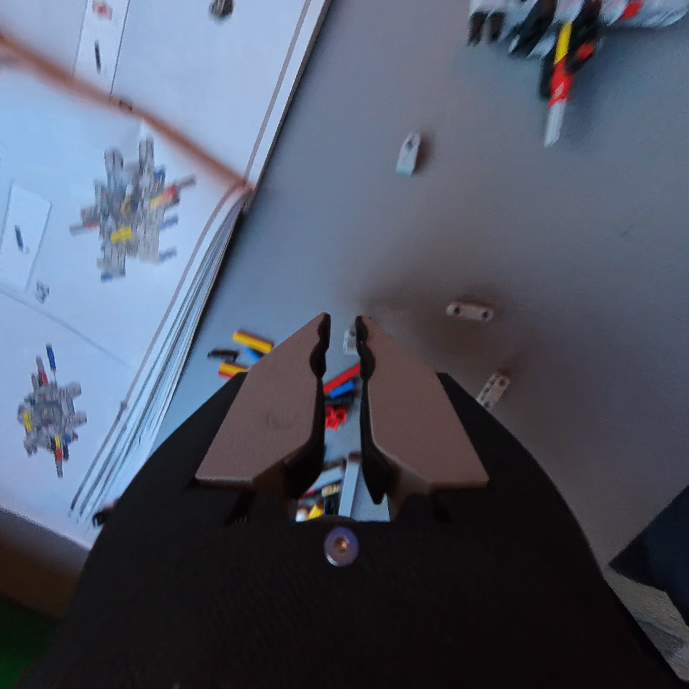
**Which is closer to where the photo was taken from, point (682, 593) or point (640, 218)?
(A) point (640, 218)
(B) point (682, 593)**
(A) point (640, 218)

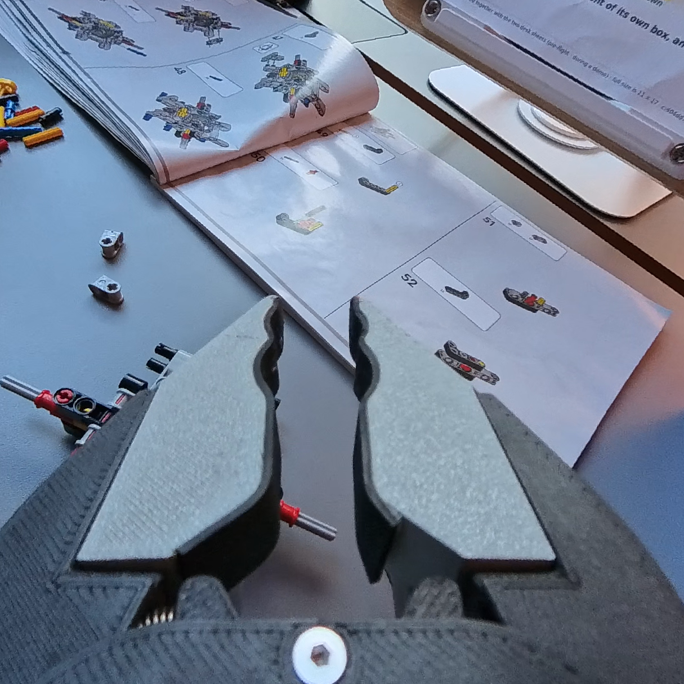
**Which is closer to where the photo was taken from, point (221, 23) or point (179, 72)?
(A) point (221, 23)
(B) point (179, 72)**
(B) point (179, 72)

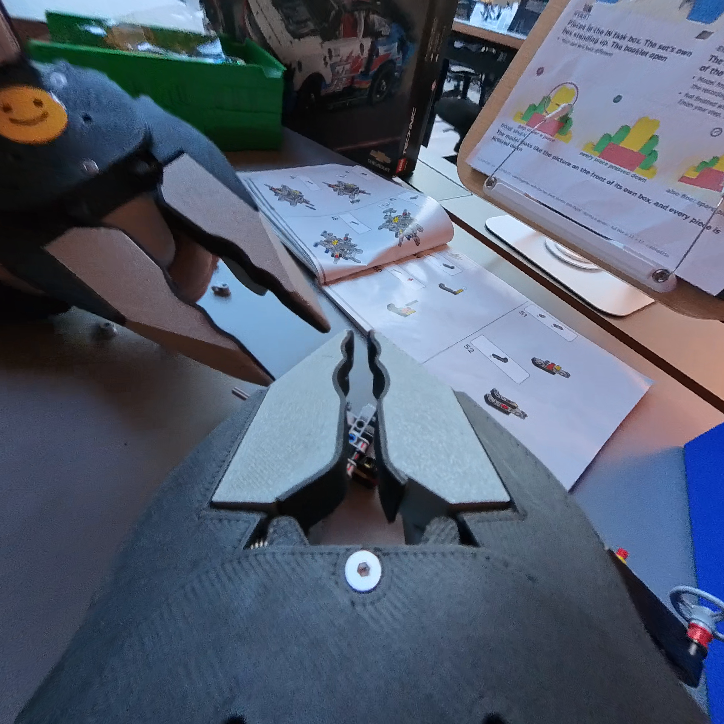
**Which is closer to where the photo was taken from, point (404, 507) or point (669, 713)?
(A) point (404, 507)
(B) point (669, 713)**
(B) point (669, 713)

